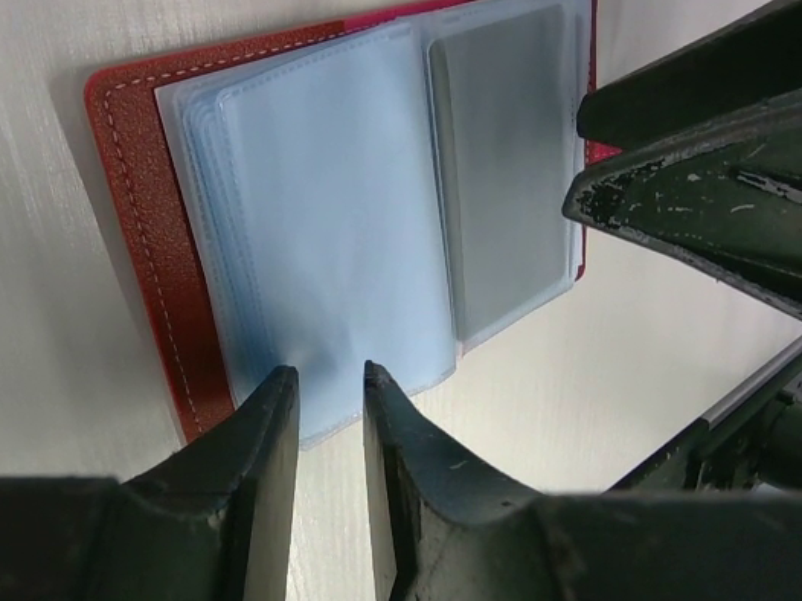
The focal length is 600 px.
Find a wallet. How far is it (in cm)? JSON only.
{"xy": [339, 191], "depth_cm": 13.7}
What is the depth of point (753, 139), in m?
0.122
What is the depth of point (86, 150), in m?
0.111
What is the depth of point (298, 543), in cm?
18.1
